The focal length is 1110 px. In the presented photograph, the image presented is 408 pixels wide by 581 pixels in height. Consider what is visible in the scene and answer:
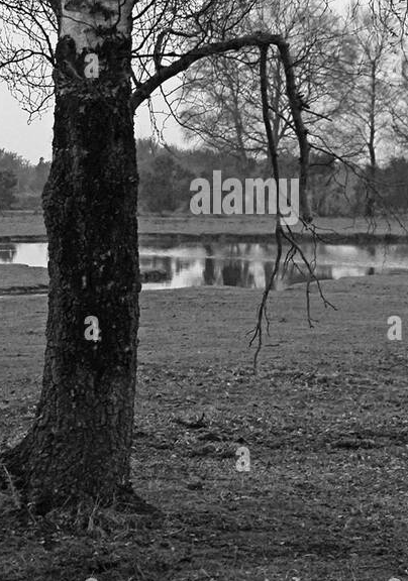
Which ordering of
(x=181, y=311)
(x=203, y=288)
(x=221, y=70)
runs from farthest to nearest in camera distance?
(x=203, y=288), (x=181, y=311), (x=221, y=70)

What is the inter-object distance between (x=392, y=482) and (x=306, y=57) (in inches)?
119

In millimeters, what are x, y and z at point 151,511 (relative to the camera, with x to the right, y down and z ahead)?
(-305, 1308, 6649)

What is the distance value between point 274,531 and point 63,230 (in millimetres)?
2132

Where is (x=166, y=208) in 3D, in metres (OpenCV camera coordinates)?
(-1.92, -4.22, 56.80)

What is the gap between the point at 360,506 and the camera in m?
7.04

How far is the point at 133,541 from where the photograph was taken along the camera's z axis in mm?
6209

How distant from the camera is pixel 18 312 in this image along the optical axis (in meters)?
18.8

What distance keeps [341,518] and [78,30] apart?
3.29 m

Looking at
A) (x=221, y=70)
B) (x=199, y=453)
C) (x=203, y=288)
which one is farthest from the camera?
(x=203, y=288)

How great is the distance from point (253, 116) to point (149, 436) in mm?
2717

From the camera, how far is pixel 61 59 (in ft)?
20.7

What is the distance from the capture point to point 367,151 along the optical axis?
8.05 metres

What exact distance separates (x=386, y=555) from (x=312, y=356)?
23.6ft

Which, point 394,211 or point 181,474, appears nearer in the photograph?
point 394,211

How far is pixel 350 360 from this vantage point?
42.4 feet

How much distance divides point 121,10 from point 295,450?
12.7 feet

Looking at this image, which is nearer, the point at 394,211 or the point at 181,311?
the point at 394,211

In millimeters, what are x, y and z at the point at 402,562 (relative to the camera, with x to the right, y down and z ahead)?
(1073, 1468, 6034)

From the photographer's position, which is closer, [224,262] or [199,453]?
[199,453]

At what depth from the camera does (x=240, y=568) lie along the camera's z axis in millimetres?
5909

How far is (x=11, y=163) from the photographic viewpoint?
230 feet

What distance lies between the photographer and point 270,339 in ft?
49.2
